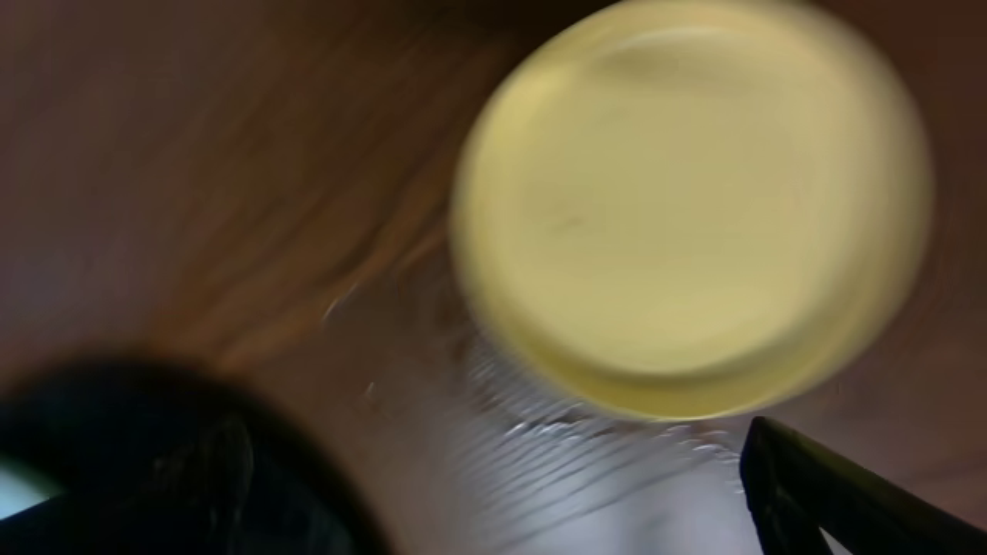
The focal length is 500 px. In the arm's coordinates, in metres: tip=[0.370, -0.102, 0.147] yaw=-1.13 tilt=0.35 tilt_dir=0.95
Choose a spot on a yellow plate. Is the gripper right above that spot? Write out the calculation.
Yellow plate: at (690, 210)
Spot straight below the gripper: (546, 308)
Gap right in the image ≈ 0.065 m
Gap up in the image ≈ 0.049 m
Image right, in the arm's axes = (cos(yaw), sin(yaw)) = (cos(-1.13), sin(-1.13)) = (0.427, -0.904)
Image up, in the arm's axes = (-sin(yaw), cos(yaw)) = (0.904, 0.427)
Move = gap right × image right + gap up × image up = 0.065 × (0.427, -0.904) + 0.049 × (0.904, 0.427) = (0.072, -0.038) m
New position = tip + move = (0.370, -0.102) + (0.072, -0.038) = (0.442, -0.140) m
Distance to move = √(0.072² + (-0.038)²) = 0.081 m
Lined up (within 0.02 m)? 0.081 ≥ 0.02, so no
